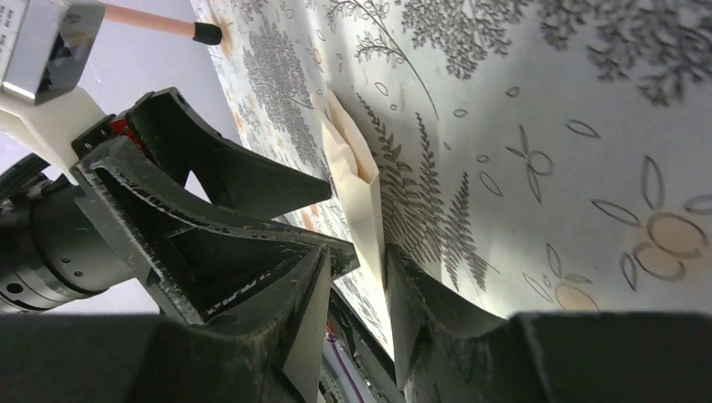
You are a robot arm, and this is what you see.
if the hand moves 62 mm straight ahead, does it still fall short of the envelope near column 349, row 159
no
